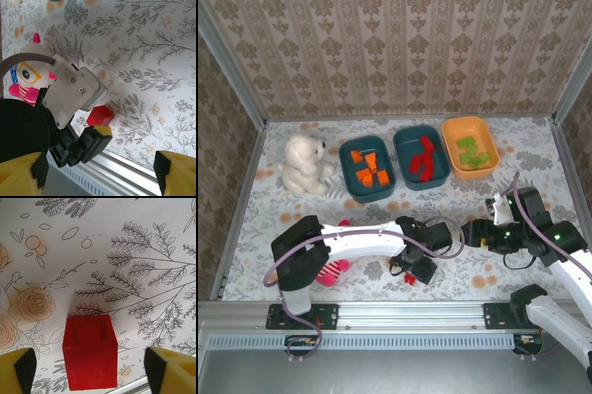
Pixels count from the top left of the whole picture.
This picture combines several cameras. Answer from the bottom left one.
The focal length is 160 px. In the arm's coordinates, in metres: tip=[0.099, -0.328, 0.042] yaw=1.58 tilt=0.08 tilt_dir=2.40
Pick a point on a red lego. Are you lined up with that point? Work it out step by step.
Red lego: pixel (89, 357)
Going straight down, the gripper lands at: (89, 354)
Error right in the image ≈ 0.000 m
Error up in the image ≈ 0.000 m
Image right, in the arm's axes = (cos(yaw), sin(yaw)) = (cos(1.58), sin(1.58)) = (-0.009, 1.000)
Image up, in the arm's axes = (-sin(yaw), cos(yaw)) = (-1.000, -0.009)
Move = error right · image right + error up · image up = 0.000 · (-0.009, 1.000) + 0.000 · (-1.000, -0.009) = (0.000, 0.000) m
New position = tip + move = (0.099, -0.328) + (0.000, 0.000) = (0.099, -0.328) m
Length of the move = √(0.000² + 0.000²) = 0.000 m
Lined up (within 0.02 m)? 0.000 < 0.02, so yes
